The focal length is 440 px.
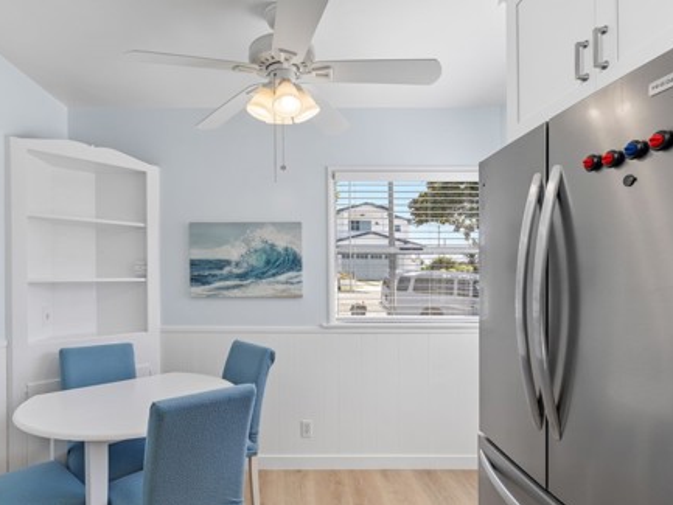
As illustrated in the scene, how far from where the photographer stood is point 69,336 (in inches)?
103

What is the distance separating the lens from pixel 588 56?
1373 mm

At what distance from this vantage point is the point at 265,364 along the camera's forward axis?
2.34 metres

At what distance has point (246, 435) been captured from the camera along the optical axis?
156 cm

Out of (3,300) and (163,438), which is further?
(3,300)

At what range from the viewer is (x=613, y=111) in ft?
3.05

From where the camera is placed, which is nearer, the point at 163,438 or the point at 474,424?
the point at 163,438

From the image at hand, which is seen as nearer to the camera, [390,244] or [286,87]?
[286,87]

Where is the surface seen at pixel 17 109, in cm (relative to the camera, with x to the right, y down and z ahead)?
(-183, -82, 242)

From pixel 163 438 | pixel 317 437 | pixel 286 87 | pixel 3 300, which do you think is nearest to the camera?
pixel 163 438

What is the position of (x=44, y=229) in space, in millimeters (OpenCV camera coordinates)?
(-1829, -145, 2603)

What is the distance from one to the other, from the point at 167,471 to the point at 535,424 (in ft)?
3.59

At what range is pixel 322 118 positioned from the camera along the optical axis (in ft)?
7.30

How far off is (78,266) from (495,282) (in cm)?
265

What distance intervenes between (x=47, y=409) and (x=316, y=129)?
235cm

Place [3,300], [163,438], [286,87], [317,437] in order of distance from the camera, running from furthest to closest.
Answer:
[317,437] > [3,300] > [286,87] > [163,438]

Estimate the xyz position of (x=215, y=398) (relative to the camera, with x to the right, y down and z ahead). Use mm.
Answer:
(-407, 487, 1411)

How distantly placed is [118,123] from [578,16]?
2781 millimetres

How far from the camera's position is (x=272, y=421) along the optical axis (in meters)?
2.99

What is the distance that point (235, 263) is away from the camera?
3053 millimetres

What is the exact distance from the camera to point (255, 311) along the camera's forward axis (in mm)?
3063

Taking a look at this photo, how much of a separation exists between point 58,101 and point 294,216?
1.77 metres

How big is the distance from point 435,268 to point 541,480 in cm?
219
